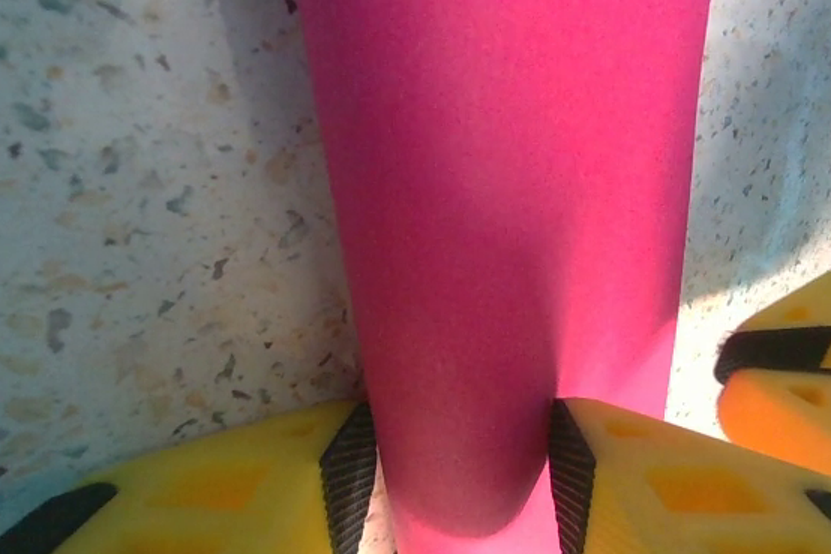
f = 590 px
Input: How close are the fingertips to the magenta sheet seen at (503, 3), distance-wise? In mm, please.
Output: 64 mm
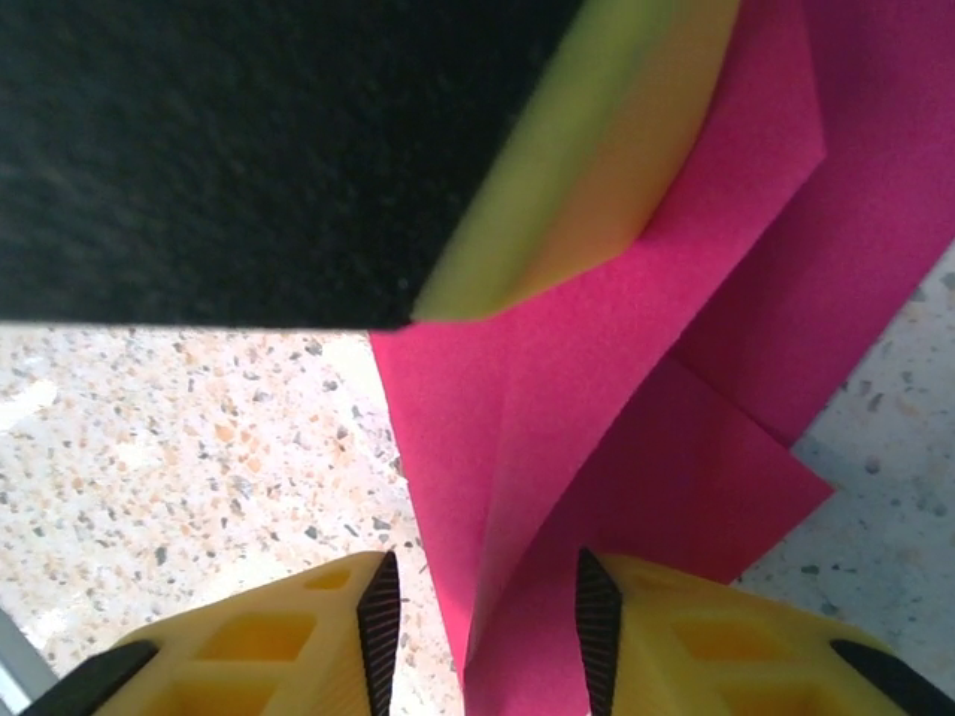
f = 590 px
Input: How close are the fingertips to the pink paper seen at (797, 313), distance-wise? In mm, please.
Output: 62 mm
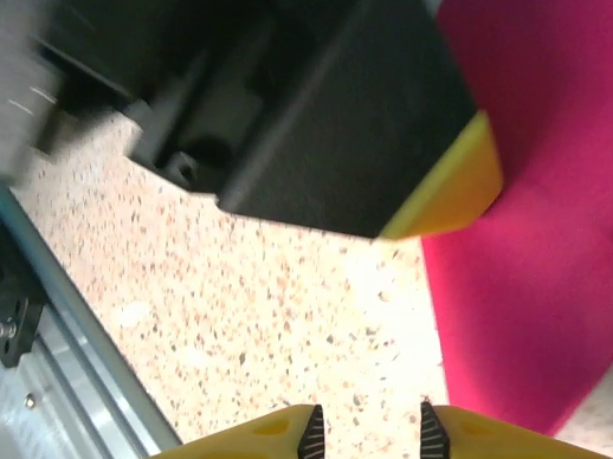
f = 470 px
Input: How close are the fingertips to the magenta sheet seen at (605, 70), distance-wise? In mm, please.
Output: 103 mm
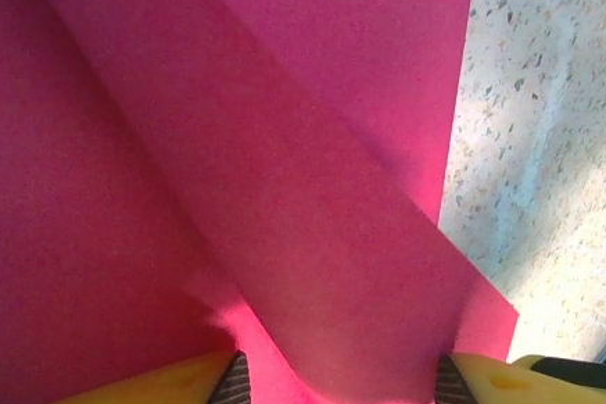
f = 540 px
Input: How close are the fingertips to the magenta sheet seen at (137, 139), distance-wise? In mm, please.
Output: 54 mm
